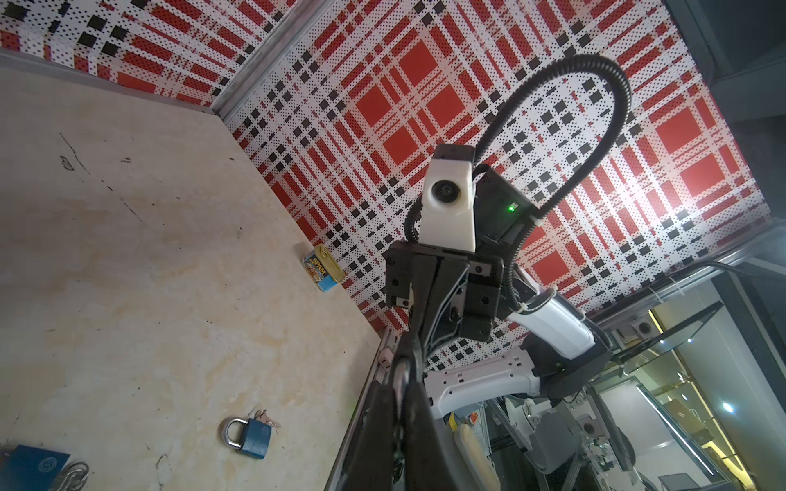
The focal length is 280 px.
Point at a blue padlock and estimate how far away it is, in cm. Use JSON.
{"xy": [255, 437], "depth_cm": 36.2}
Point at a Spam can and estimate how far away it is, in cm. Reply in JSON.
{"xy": [320, 264], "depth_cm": 65.5}
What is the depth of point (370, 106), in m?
0.71
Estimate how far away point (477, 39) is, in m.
0.64
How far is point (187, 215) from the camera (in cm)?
47.5
